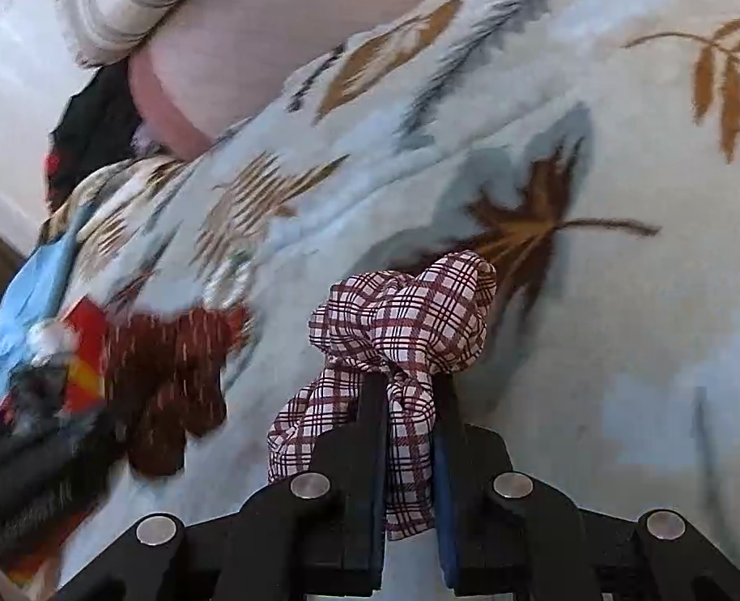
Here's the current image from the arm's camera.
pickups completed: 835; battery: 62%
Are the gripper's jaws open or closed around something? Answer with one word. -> Closed
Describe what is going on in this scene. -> A black two-fingered gripper is holding a piece of gathered checked fabric above a pale surface covered in a leaf pattern. On the left are a blurry dark reddish-brown bunched item, some red and black things and something light blue. Part of a person seems to be visible near the top.
Check whether the distance from the camera to pixel 505,229 exceeds 30 centimeters. -> Nope.
Tell me the distance from the camera to pixel 71,475. -> Close to 11.9 centimeters.
Compare the depth of pixel 572,227 and the plaid scrunchie @ 400,338; which is closer to the camera? -> Should be the plaid scrunchie @ 400,338.
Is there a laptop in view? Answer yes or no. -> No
is pixel 423,420 nearer to camera compared to pixel 520,285 -> Yep.
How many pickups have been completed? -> 835 pickups have been completed.
